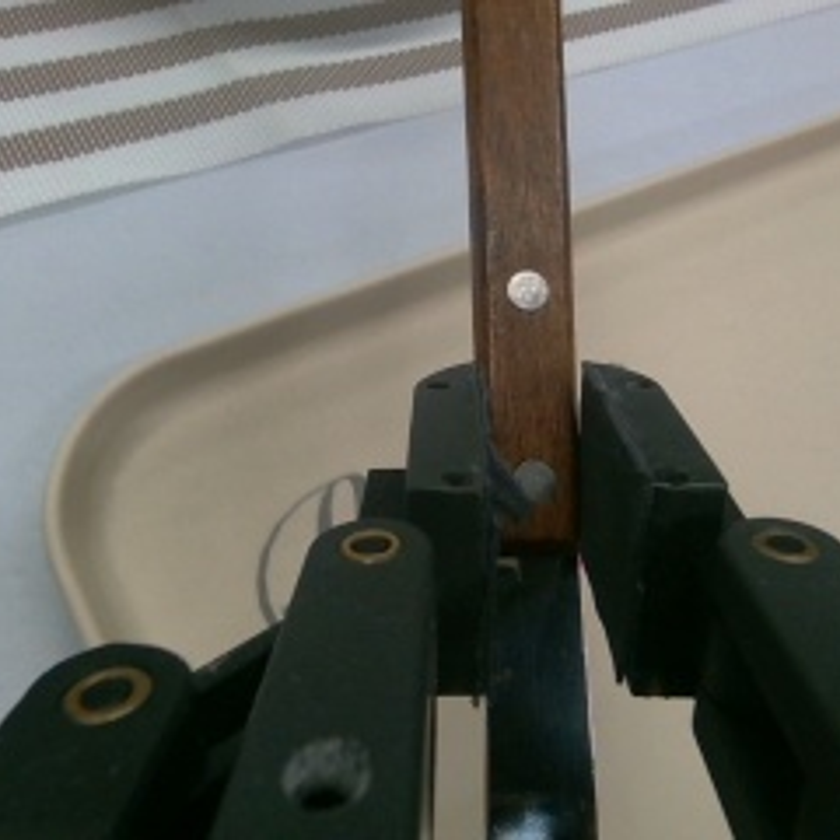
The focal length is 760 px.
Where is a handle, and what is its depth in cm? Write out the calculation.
Location: (523, 264)
Edge pixels: (474, 276), (572, 272)
Apparent size = sqrt((572 - 474)^2 + (276 - 272)^2) = 98 px
Real size: about 1.3 cm
Depth = focal length * real size / apparent size = 760 * 1.3 / 98 = 10.1 cm
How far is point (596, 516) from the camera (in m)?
0.09
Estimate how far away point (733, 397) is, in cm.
19.5
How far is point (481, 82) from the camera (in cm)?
11.0
